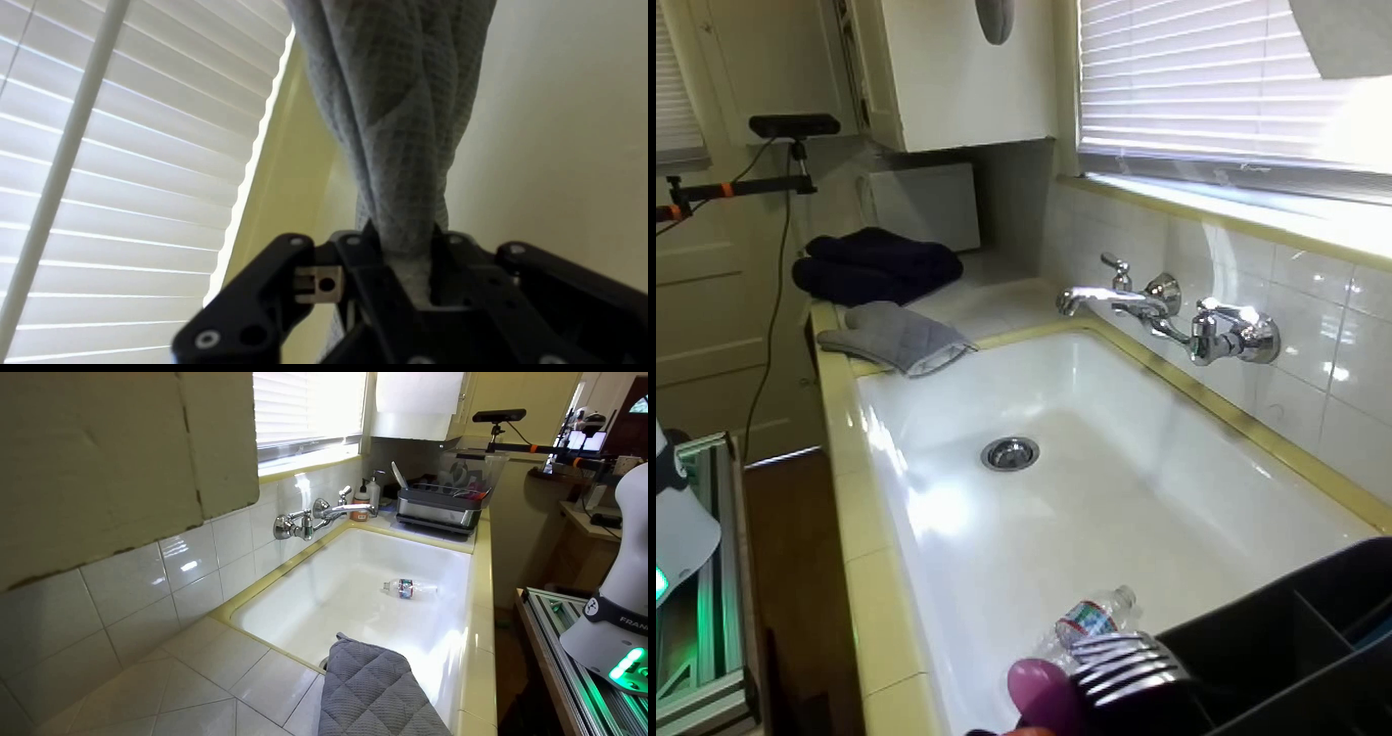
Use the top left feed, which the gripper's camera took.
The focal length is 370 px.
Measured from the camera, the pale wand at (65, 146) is 9.3 in away.
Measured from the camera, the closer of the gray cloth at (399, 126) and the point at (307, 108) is the gray cloth at (399, 126).
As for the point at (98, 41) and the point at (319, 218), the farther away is the point at (319, 218).
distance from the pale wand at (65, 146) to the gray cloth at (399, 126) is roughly 8.9 in
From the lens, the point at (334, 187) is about 15.9 in away.
